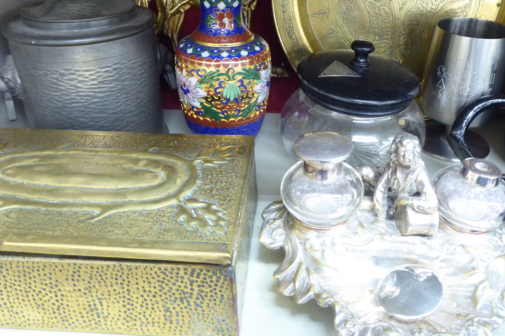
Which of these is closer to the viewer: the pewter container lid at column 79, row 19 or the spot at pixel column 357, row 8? The pewter container lid at column 79, row 19
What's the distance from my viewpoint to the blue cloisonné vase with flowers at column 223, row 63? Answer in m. Around 0.512 m
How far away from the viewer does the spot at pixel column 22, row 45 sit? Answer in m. Around 0.487 m
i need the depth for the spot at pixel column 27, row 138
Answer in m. Around 0.486 m
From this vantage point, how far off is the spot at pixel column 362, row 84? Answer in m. Around 0.466 m
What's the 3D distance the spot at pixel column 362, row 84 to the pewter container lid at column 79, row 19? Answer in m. Around 0.259 m
